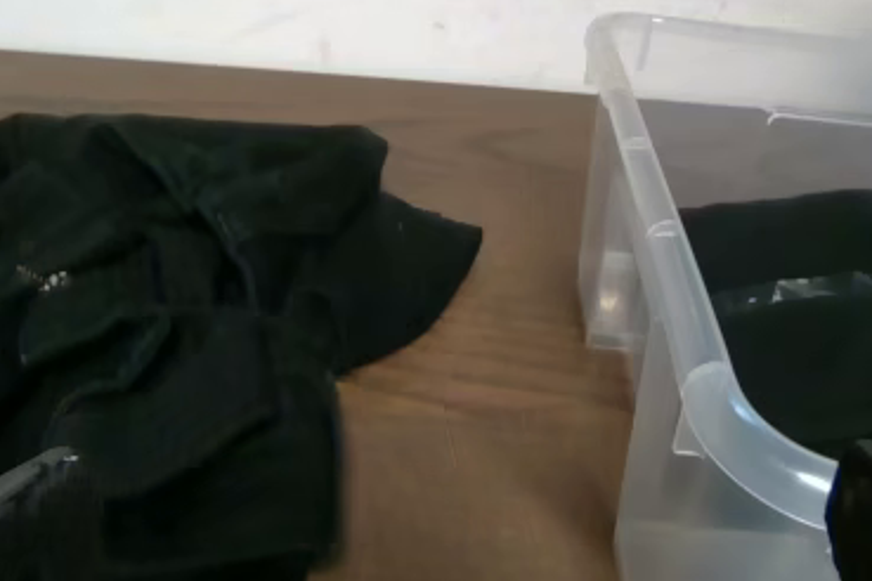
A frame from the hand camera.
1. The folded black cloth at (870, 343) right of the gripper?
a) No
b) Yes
b
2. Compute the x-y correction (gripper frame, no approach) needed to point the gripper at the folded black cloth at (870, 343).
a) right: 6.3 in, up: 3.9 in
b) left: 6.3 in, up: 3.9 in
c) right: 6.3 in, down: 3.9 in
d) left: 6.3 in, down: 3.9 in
c
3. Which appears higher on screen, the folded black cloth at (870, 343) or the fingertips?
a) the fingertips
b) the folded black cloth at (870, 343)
b
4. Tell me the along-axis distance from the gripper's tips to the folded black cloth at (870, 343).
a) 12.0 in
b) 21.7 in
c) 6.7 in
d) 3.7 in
c
